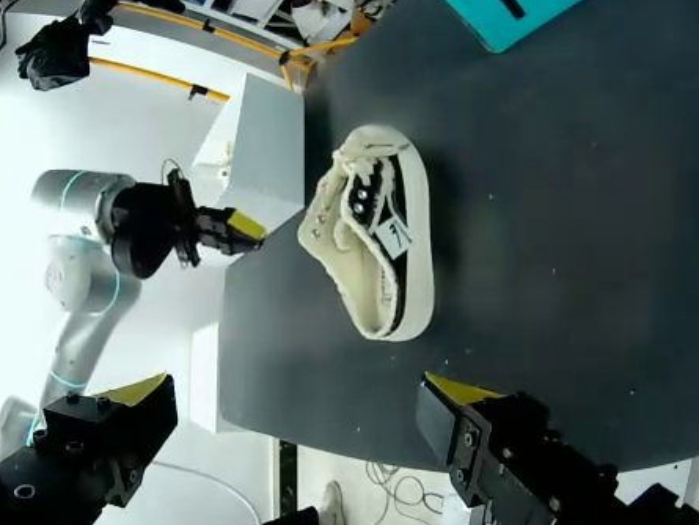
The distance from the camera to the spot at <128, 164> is 141 centimetres.
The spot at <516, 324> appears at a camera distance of 25 centimetres.
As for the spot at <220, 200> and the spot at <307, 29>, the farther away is the spot at <307, 29>.
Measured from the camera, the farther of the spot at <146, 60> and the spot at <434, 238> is the spot at <146, 60>.
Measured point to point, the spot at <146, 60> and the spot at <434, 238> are 214 centimetres apart.
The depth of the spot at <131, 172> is 141 centimetres.
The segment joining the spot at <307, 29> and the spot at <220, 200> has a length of 228 centimetres.
